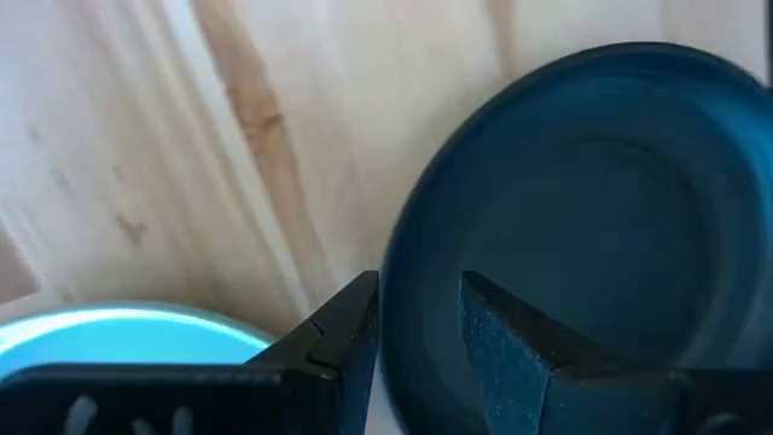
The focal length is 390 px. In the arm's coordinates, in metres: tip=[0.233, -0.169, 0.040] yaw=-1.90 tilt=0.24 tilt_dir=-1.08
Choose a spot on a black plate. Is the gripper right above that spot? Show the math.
Black plate: pixel (592, 195)
Going straight down, the gripper lands at: (395, 248)
Gap right in the picture ≈ 0.090 m
Gap up in the picture ≈ 0.018 m
Picture right, in the arm's axes = (cos(yaw), sin(yaw)) = (cos(-1.90), sin(-1.90)) = (-0.323, -0.946)
Picture up, in the arm's axes = (-sin(yaw), cos(yaw)) = (0.946, -0.323)
Move = gap right × picture right + gap up × picture up = 0.090 × (-0.323, -0.946) + 0.018 × (0.946, -0.323) = (-0.012, -0.091) m
New position = tip + move = (0.233, -0.169) + (-0.012, -0.091) = (0.221, -0.260) m
Length of the move = √((-0.012)² + (-0.091)²) = 0.092 m
Lined up (within 0.02 m)? 0.092 ≥ 0.02, so no
